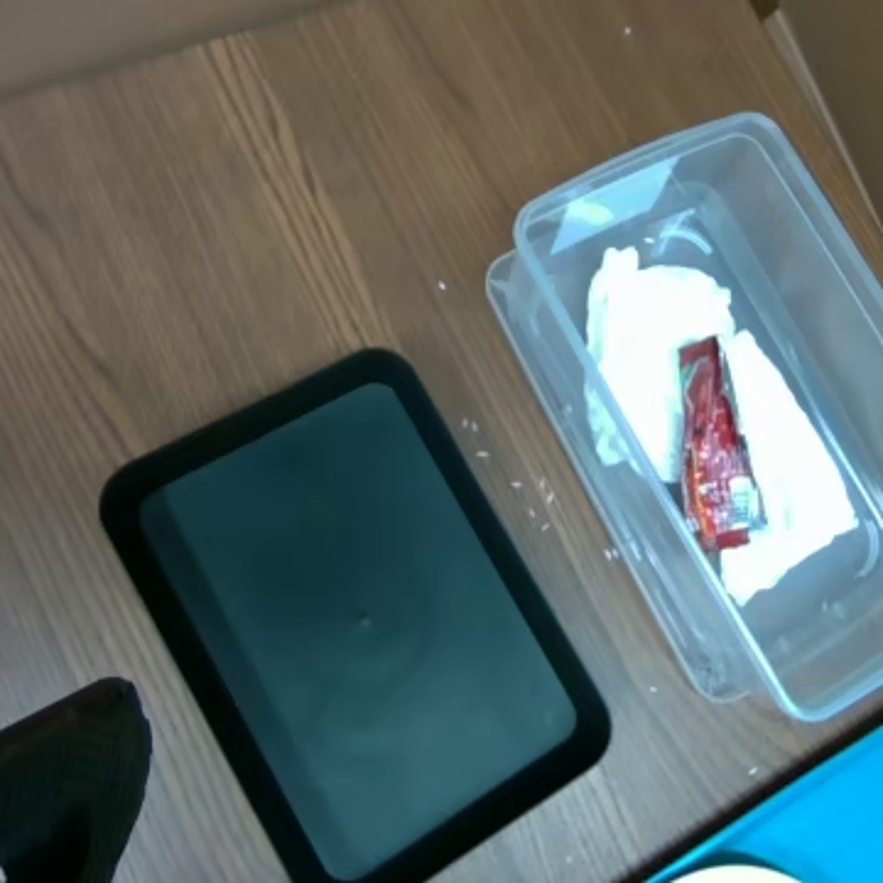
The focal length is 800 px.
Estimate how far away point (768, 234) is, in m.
0.524
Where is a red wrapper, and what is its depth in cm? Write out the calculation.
Pixel: (722, 506)
Opposite edges: (681, 351), (734, 546)
Apparent size = sqrt((734 - 681)^2 + (546 - 351)^2) = 202 px
Real size ≈ 12.8 cm
Depth = focal length * real size / apparent size = 800 * 12.8 / 202 = 50.7 cm
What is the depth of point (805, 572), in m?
0.531
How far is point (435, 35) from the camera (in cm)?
56.0
